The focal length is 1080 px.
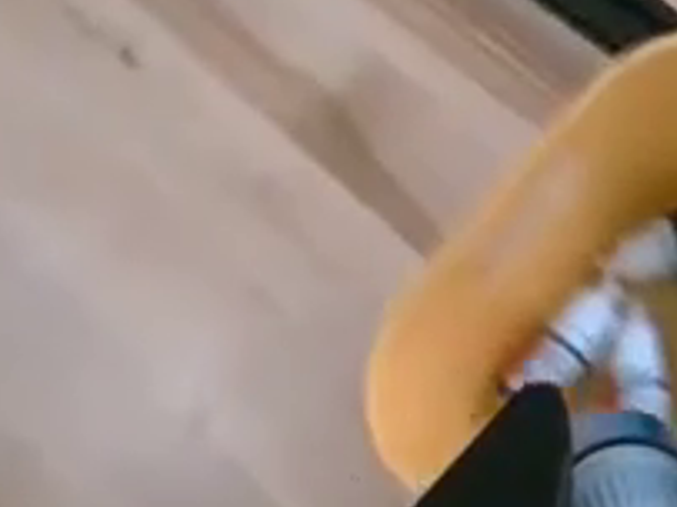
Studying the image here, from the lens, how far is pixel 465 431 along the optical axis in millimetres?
317

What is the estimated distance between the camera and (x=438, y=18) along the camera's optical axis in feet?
1.28

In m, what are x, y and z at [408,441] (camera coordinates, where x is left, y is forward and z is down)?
(-0.019, 0.274, 0.047)

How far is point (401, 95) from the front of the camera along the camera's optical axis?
38.3cm

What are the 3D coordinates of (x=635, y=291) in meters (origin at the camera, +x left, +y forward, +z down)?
(-0.092, 0.325, 0.012)

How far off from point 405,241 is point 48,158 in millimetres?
139

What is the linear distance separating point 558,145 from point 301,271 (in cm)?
12.2

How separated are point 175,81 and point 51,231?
2.71 inches

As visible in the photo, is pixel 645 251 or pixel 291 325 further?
pixel 291 325

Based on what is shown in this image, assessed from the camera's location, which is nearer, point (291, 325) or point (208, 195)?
point (291, 325)

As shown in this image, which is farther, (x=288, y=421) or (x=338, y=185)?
(x=338, y=185)

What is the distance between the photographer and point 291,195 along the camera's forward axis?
38.1cm

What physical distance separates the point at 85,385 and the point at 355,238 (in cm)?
10.1

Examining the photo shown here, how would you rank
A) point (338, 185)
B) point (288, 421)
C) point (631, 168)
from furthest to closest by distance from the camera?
1. point (338, 185)
2. point (288, 421)
3. point (631, 168)

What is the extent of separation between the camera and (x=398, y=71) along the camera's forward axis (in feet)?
1.27

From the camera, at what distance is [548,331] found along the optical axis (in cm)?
32.1

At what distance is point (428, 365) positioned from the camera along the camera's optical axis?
28.7 cm

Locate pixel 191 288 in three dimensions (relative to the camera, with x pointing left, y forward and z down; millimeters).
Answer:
(47, 379, 12)

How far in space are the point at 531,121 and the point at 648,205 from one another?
0.205 ft

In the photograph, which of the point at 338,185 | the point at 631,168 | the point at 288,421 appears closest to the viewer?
the point at 631,168

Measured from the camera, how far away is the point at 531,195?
0.915ft

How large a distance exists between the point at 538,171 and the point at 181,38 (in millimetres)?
188

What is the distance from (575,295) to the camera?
327 mm
